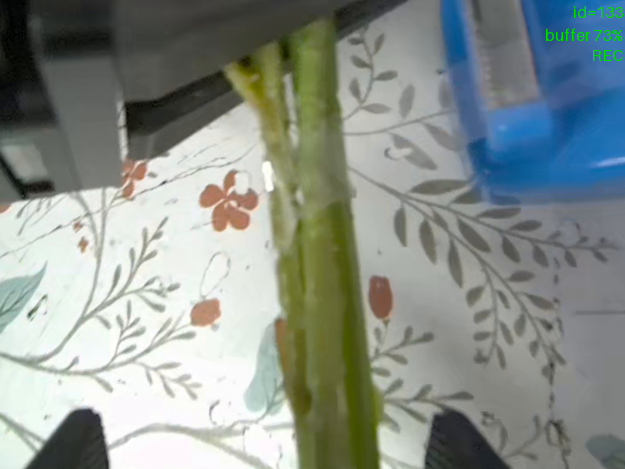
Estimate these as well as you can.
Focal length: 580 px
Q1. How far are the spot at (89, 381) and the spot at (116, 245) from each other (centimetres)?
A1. 4

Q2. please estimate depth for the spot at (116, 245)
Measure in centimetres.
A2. 18

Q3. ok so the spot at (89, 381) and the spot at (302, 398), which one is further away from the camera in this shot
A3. spot at (89, 381)

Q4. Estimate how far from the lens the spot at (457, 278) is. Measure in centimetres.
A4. 15

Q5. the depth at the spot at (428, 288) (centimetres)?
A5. 15

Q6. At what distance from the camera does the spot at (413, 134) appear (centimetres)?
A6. 15

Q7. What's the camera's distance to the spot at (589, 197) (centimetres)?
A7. 14

